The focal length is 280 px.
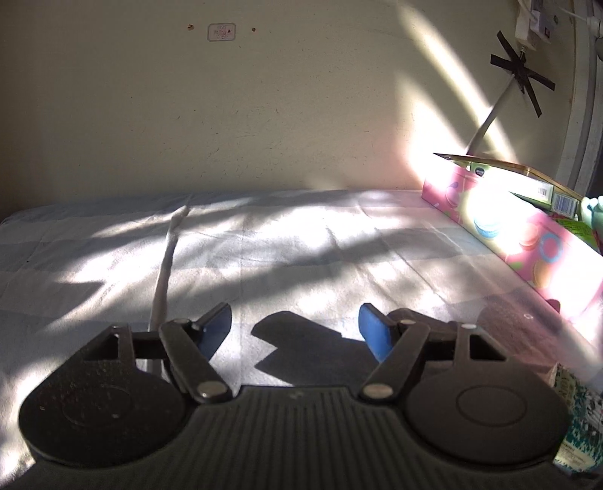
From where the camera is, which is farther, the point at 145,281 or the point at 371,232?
the point at 371,232

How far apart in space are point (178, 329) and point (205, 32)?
1.084ft

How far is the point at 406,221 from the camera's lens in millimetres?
310

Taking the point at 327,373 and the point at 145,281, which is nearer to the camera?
the point at 327,373

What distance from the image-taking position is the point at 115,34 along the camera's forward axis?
0.735 ft

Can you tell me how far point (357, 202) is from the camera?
13.85 inches

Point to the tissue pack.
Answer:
[578, 422]

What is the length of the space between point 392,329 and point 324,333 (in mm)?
78

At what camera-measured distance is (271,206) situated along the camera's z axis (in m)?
0.329

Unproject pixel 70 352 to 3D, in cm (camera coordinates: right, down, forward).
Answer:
(-15.0, 7.4, 13.4)

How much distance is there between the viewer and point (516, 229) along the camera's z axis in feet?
0.735

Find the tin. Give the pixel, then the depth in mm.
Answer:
(527, 245), 210 mm

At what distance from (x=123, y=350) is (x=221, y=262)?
158 mm

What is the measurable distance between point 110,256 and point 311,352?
0.671 feet

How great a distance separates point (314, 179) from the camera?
0.387 meters

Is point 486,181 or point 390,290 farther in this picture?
point 486,181

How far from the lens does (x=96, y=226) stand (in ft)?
0.893

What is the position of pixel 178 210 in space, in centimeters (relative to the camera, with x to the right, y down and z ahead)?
(-13.4, -3.7, 30.6)

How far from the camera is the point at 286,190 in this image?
376mm
